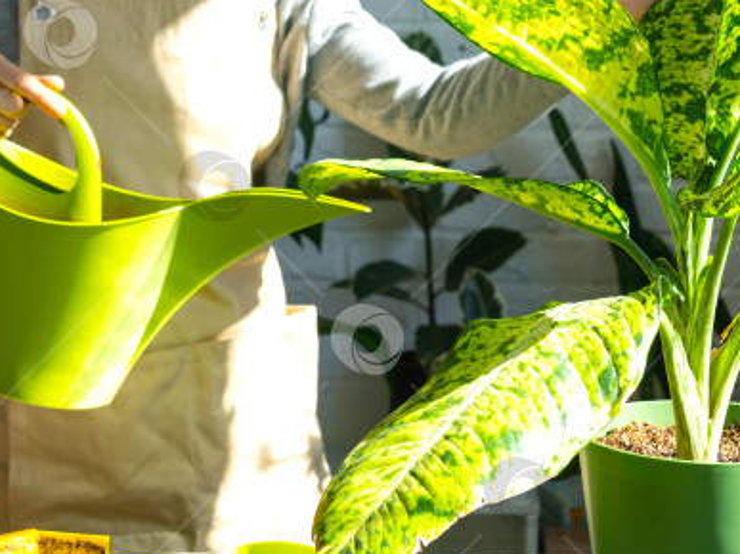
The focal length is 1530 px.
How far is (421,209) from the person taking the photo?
8.60 ft

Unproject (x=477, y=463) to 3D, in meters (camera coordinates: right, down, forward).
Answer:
(0.05, 0.09, 0.72)

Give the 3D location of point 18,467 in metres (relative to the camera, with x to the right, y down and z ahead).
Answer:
(-0.35, 0.19, 1.58)

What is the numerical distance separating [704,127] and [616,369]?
0.64 feet

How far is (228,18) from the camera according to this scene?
64.5 inches

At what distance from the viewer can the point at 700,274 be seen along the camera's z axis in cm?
93

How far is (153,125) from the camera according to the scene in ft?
5.29

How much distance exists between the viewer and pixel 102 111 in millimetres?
1601

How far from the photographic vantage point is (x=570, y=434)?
2.48 feet

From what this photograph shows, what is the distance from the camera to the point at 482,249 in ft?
8.75

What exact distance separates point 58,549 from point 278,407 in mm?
619

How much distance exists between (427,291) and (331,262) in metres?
0.19

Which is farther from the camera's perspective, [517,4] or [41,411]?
[41,411]

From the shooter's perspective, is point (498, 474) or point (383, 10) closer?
point (498, 474)

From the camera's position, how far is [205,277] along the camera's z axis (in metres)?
0.98

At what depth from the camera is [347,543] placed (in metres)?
0.68

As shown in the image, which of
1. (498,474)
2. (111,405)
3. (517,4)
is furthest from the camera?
(111,405)

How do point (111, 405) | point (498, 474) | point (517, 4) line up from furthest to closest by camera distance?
point (111, 405)
point (517, 4)
point (498, 474)

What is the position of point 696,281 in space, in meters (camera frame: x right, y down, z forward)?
(0.20, 0.00, 0.92)

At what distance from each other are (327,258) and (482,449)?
206 centimetres

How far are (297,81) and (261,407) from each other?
1.20 feet

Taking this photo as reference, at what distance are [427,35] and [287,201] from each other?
5.75ft

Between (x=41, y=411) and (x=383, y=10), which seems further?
(x=383, y=10)
